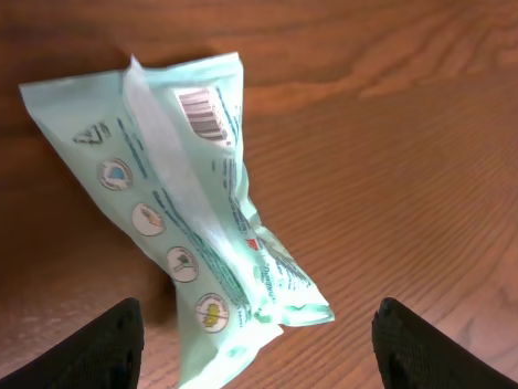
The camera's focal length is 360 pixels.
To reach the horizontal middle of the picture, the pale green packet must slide right.
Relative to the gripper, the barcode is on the left.
